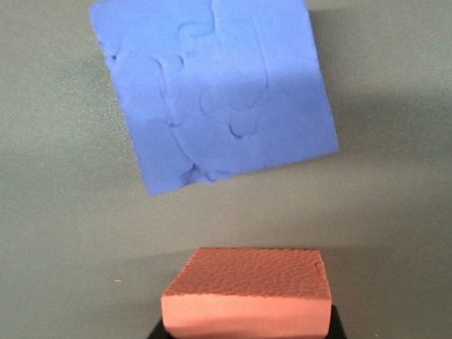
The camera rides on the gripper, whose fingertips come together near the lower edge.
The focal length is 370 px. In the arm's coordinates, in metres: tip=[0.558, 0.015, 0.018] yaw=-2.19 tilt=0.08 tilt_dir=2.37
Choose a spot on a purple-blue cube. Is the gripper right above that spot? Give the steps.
Purple-blue cube: at (213, 77)
Where the gripper would land: (252, 336)
Gap right in the image ≈ -0.005 m
Gap up in the image ≈ 0.104 m
Image right, in the arm's axes = (cos(yaw), sin(yaw)) = (cos(-2.19), sin(-2.19)) = (-0.580, -0.814)
Image up, in the arm's axes = (-sin(yaw), cos(yaw)) = (0.814, -0.580)
Move = gap right * image right + gap up * image up = -0.005 * (-0.580, -0.814) + 0.104 * (0.814, -0.580) = (0.088, -0.056) m
Target = tip + move = (0.558, 0.015) + (0.088, -0.056) = (0.646, -0.041) m
Distance to move = sqrt(0.088^2 + (-0.056)^2) = 0.104 m
Lined up (within 0.02 m)? 0.104 >= 0.02, so no
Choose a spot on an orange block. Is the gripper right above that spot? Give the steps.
Orange block: at (246, 308)
Where the gripper would land: (252, 336)
Gap right in the image ≈ 0.000 m
Gap up in the image ≈ 0.027 m
Image right, in the arm's axes = (cos(yaw), sin(yaw)) = (cos(-2.19), sin(-2.19)) = (-0.580, -0.814)
Image up, in the arm's axes = (-sin(yaw), cos(yaw)) = (0.814, -0.580)
Move = gap right * image right + gap up * image up = 0.000 * (-0.580, -0.814) + 0.027 * (0.814, -0.580) = (0.022, -0.016) m
Target = tip + move = (0.558, 0.015) + (0.022, -0.016) = (0.580, -0.001) m
Distance to move = sqrt(0.022^2 + (-0.016)^2) = 0.027 m
Lined up (within 0.02 m)? 0.027 >= 0.02, so no
